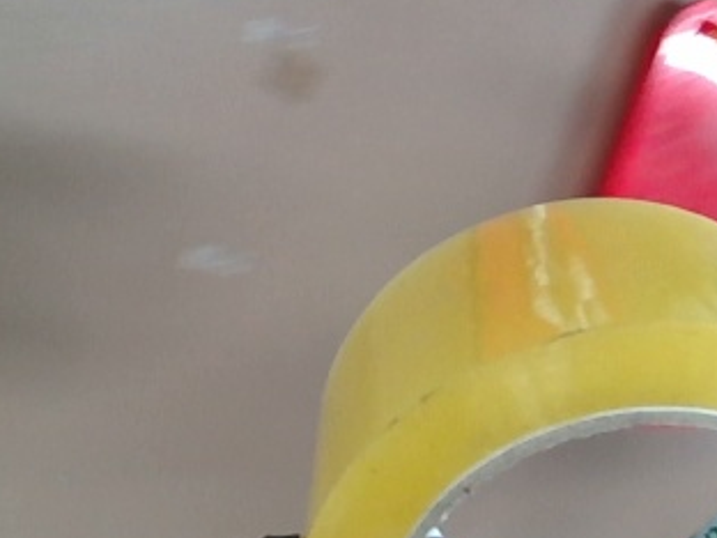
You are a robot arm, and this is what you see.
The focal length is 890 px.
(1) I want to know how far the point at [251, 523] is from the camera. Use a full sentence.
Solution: The camera is separated from the point at [251, 523] by 61.2cm.
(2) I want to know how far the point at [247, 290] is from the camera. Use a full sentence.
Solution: The camera is separated from the point at [247, 290] by 54.2cm.
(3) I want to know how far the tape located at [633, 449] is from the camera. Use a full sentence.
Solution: The camera is separated from the tape located at [633, 449] by 81.6cm.
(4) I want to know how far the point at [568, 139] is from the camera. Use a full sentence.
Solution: The camera is separated from the point at [568, 139] by 63.3cm.
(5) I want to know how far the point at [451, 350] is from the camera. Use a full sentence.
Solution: The camera is separated from the point at [451, 350] by 13.3cm.
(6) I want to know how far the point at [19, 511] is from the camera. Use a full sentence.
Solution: The camera is separated from the point at [19, 511] by 51.9cm.
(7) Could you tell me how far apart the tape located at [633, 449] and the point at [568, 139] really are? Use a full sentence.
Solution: The tape located at [633, 449] and the point at [568, 139] are 33.5cm apart.
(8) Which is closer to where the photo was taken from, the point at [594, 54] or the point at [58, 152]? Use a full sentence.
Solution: Of the point at [58, 152] and the point at [594, 54], the one nearer the lens is the point at [58, 152].
